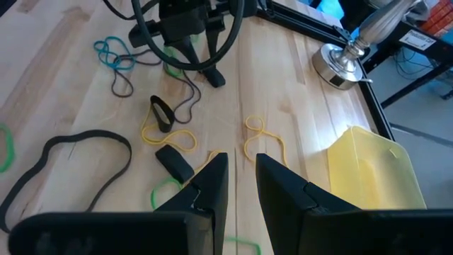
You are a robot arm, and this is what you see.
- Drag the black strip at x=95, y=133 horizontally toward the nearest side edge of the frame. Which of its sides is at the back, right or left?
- right
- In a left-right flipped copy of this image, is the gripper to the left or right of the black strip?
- left
